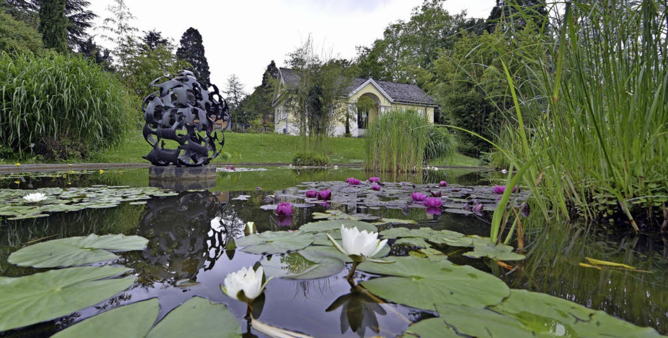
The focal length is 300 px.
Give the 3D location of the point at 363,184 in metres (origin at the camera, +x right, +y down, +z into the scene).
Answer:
(0.30, 0.16, 3.06)

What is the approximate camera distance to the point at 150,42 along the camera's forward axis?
27016 millimetres

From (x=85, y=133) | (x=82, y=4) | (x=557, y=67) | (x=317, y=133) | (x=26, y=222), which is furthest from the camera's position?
(x=82, y=4)

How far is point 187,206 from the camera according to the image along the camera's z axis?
1.70m

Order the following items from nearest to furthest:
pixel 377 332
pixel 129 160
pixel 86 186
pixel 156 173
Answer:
pixel 377 332 → pixel 86 186 → pixel 156 173 → pixel 129 160

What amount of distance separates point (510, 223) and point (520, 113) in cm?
71

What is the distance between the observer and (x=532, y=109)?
1.56 metres

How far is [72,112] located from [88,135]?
0.53 m

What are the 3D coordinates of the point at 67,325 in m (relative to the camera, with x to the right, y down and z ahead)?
(-0.44, 0.26, 0.49)

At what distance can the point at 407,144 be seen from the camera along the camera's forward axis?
5402 mm

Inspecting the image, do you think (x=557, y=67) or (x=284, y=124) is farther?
(x=284, y=124)

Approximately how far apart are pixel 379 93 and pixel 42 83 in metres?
16.1

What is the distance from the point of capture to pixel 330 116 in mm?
9648

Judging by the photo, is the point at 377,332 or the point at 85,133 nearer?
the point at 377,332

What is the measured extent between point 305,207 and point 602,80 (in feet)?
5.01

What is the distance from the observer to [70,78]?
519 centimetres

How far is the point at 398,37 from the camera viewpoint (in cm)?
2678

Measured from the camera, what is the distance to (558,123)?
1243 mm

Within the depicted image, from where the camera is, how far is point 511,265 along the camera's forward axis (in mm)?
811

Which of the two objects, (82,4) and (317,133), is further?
(82,4)

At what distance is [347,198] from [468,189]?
1358mm

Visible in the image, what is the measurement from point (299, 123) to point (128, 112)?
4.70 m

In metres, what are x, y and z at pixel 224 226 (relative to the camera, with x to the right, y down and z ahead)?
(-0.47, 0.25, 1.26)
